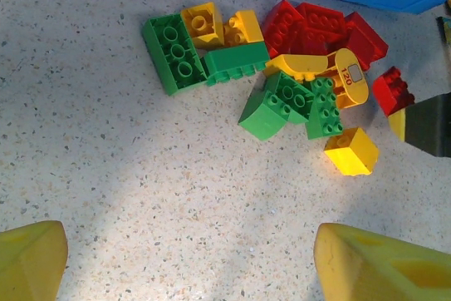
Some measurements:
### Suppose the green brick at (x=324, y=123) gets packed so it sits right over the green lego at (x=167, y=38). In the photo, does the green brick at (x=324, y=123) move left or right? Answer in JSON.
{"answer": "left"}

### A lid slides in horizontally and hides the green lego at (x=167, y=38) only after hiding the green brick at (x=324, y=123). From which side of the image does it enter: right or left? Answer in JSON.
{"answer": "right"}

